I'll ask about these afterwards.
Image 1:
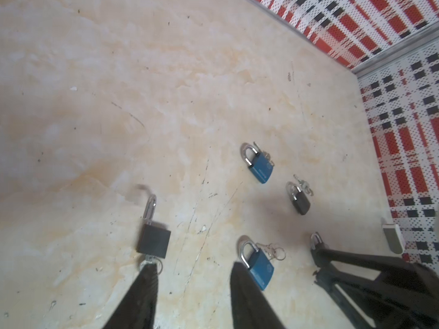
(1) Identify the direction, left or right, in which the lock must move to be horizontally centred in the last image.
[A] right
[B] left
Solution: B
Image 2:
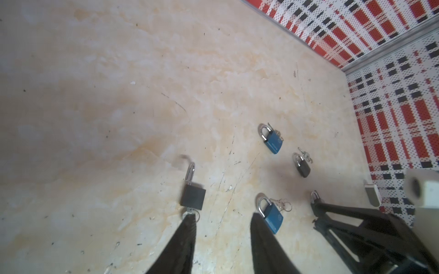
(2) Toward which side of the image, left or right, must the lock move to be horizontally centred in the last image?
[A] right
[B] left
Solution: B
